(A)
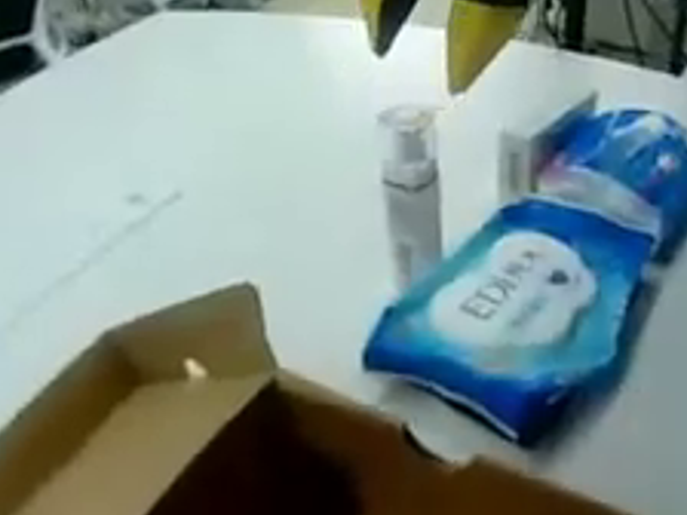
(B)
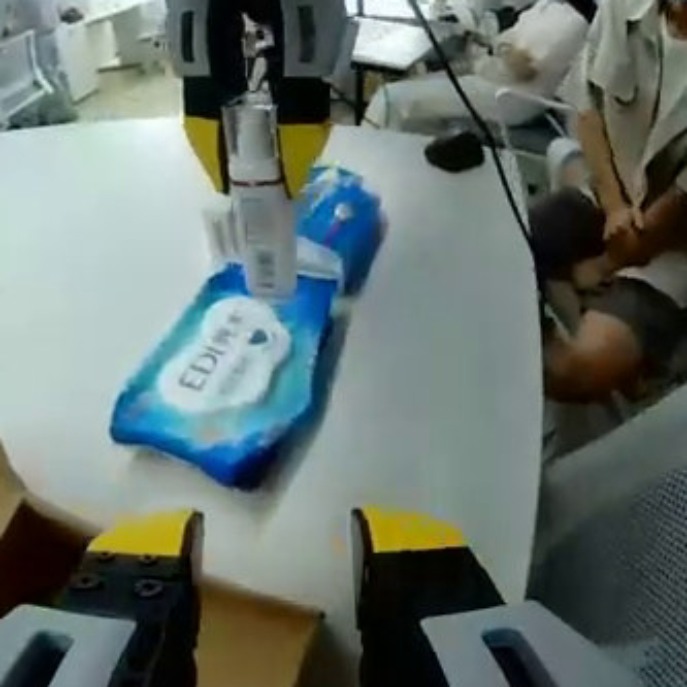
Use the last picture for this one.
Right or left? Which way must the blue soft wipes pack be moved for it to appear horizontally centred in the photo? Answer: Right
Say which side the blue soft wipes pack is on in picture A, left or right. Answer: Right
